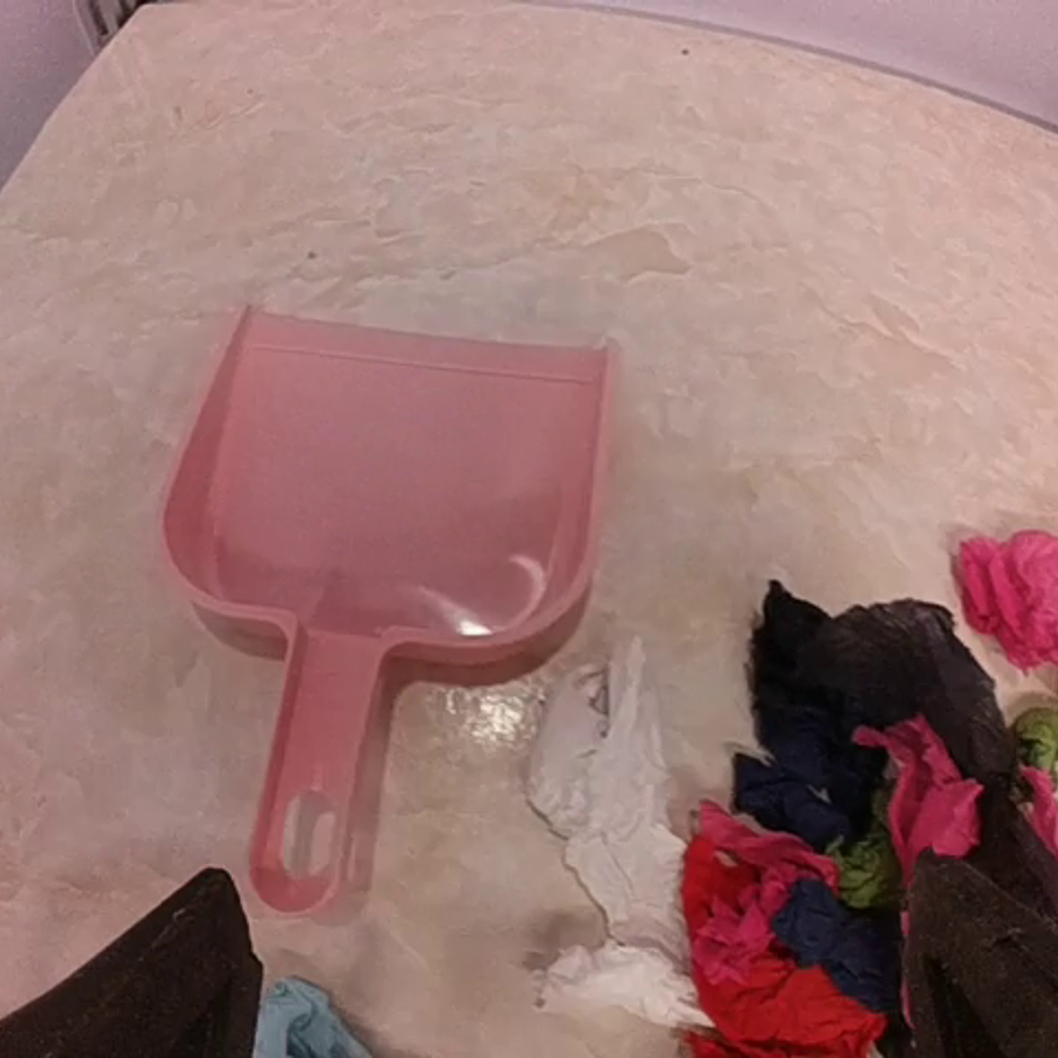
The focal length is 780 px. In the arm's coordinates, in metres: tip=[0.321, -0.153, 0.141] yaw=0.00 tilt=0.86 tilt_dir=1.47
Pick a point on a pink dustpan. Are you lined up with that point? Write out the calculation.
Pink dustpan: pixel (386, 494)
Spot straight below the gripper: (529, 874)
Gap right in the image ≈ -0.048 m
Gap up in the image ≈ 0.123 m
Image right, in the arm's axes = (cos(yaw), sin(yaw)) = (cos(0.00), sin(0.00)) = (1.000, 0.000)
Image up, in the arm's axes = (-sin(yaw), cos(yaw)) = (0.000, 1.000)
Move = gap right · image right + gap up · image up = -0.048 · (1.000, 0.000) + 0.123 · (0.000, 1.000) = (-0.048, 0.123) m
New position = tip + move = (0.321, -0.153) + (-0.048, 0.123) = (0.273, -0.030) m
Distance to move = √((-0.048)² + 0.123²) = 0.132 m
Lined up (within 0.02 m)? 0.132 ≥ 0.02, so no
